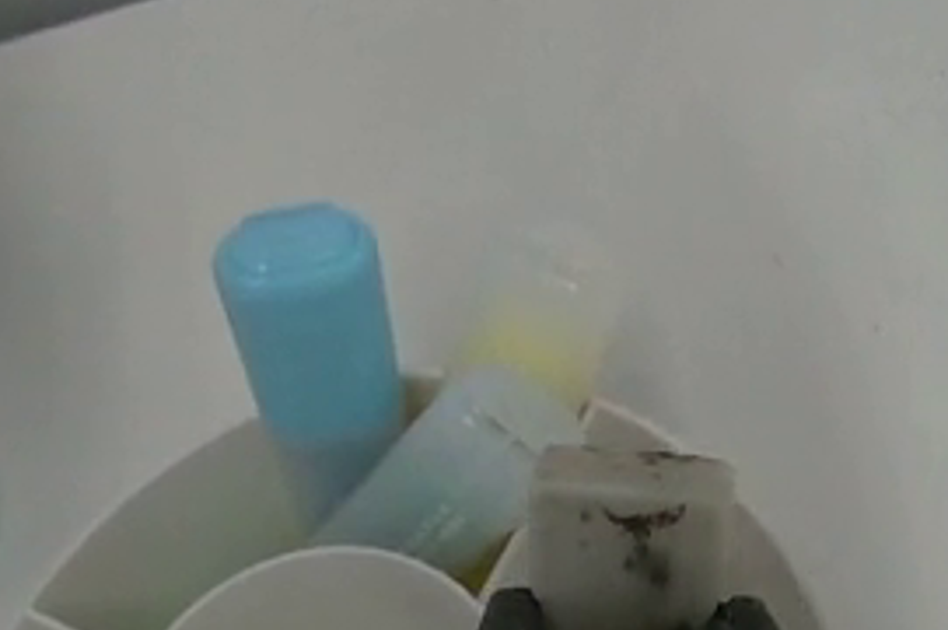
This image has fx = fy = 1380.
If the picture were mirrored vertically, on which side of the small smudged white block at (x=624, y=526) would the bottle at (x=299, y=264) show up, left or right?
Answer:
left
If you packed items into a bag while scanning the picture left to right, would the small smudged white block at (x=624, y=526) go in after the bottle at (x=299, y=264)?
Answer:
yes
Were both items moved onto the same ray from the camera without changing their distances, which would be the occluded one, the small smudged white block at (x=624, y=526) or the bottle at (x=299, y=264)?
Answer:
the bottle
